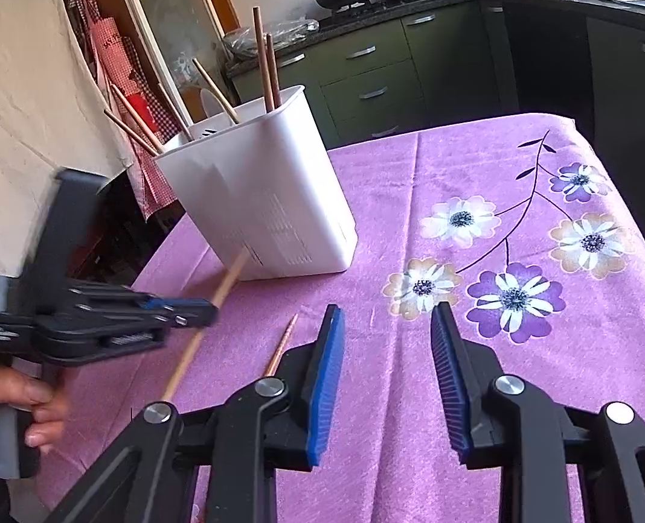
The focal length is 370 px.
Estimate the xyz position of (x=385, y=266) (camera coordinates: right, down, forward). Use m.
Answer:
(0.054, 0.004, 0.318)

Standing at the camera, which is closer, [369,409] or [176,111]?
[369,409]

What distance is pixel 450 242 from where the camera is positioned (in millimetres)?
306

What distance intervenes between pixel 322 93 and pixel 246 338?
1.63m

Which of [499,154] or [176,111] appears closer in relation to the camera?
[499,154]

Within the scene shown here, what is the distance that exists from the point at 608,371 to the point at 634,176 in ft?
3.00

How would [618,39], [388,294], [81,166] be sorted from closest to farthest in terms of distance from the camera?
1. [388,294]
2. [618,39]
3. [81,166]

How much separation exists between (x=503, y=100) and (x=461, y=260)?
170.7cm

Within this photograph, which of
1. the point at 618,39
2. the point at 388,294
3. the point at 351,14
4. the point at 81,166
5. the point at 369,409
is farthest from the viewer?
the point at 351,14

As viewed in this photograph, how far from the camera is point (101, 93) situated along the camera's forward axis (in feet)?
3.50

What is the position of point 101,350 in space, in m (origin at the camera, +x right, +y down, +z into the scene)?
(-0.120, 0.050, 0.171)

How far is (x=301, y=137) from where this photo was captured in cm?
26.1

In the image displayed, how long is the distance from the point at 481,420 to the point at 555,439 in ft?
0.06

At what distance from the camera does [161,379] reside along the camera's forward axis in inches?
12.71

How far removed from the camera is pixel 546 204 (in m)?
0.29

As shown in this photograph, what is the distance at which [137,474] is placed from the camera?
57 mm

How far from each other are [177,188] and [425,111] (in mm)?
1697

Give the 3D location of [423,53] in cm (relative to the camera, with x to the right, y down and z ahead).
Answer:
(45.2, -98.8, 152.0)

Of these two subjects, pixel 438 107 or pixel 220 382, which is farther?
pixel 438 107

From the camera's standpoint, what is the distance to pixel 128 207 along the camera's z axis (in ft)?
6.83

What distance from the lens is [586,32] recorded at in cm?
66.7

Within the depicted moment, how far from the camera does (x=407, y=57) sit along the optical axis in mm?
1540

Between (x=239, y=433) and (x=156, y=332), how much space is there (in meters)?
0.16
